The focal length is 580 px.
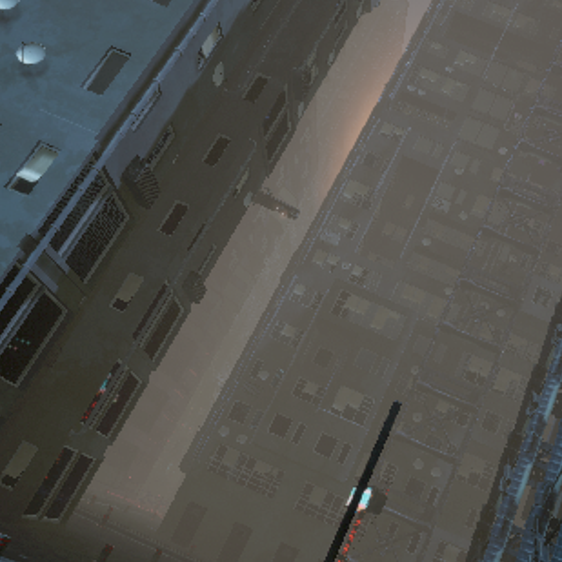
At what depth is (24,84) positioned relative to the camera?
1547 centimetres

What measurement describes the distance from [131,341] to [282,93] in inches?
439

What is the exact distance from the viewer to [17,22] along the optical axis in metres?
16.3

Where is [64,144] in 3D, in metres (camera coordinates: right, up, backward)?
(-4.59, 2.79, -14.63)

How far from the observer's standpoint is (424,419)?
116ft

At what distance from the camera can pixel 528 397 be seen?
20.9 m

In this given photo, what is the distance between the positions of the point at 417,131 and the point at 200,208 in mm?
29258

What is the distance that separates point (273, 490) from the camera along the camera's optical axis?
3518cm

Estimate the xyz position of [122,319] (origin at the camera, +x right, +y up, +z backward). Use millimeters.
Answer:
(-4749, -1387, -19260)

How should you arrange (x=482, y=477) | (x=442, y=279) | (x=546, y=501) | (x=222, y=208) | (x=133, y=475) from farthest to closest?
1. (x=133, y=475)
2. (x=442, y=279)
3. (x=482, y=477)
4. (x=222, y=208)
5. (x=546, y=501)

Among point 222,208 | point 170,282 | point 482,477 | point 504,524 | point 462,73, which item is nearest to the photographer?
point 504,524

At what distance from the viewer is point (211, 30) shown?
57.8 feet

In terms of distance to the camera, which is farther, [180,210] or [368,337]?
[368,337]

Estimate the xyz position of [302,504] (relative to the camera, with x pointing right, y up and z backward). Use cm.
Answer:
(137, -1396, -3456)

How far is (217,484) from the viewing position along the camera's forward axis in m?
34.7

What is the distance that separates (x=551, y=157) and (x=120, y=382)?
36.0 metres

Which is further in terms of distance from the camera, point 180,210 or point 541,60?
point 541,60

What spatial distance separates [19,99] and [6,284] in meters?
4.36

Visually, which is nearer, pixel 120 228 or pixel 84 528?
pixel 120 228

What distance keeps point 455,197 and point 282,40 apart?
22706 millimetres

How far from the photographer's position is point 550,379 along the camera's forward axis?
61.1 ft

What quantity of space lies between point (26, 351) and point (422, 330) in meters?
27.9

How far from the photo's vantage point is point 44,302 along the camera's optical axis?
15168 millimetres
